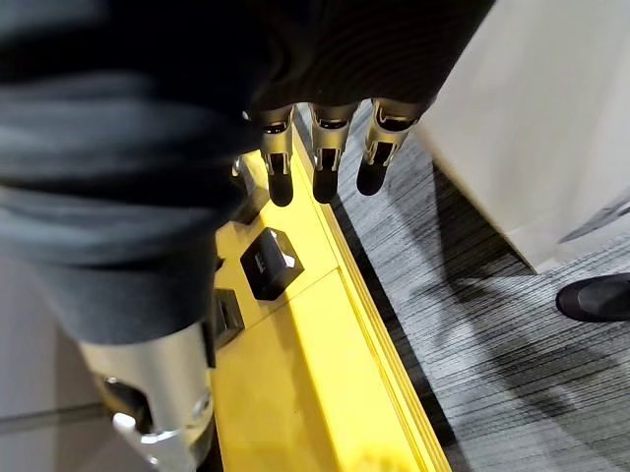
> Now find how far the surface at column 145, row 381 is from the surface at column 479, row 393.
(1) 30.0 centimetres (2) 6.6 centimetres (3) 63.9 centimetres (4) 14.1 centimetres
(3) 63.9 centimetres
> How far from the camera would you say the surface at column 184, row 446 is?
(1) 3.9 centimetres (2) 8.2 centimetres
(2) 8.2 centimetres
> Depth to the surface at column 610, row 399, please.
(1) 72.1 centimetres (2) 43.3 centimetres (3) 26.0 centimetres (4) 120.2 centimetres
(2) 43.3 centimetres
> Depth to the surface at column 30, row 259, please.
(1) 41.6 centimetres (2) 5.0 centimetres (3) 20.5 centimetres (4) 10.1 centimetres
(2) 5.0 centimetres
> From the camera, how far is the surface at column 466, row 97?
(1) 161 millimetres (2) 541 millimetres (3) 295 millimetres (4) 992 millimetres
(1) 161 millimetres
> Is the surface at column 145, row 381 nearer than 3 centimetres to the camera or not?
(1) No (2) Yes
(1) No
